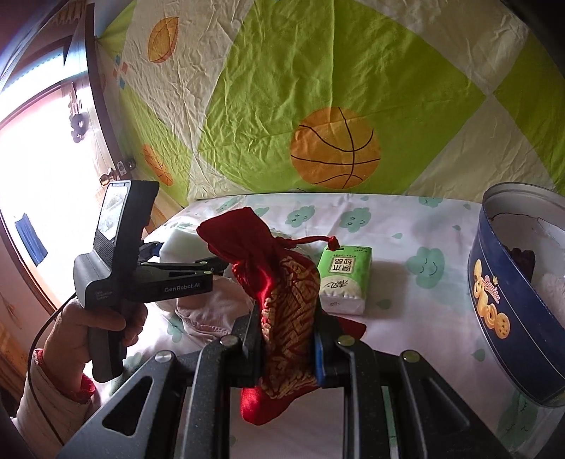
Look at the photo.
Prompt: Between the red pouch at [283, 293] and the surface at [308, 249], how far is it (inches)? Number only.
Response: 7.0

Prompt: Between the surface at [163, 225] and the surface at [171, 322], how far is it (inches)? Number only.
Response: 15.0

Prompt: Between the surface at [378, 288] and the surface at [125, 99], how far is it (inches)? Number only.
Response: 32.1

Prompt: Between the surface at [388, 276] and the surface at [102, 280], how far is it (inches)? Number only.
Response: 10.0

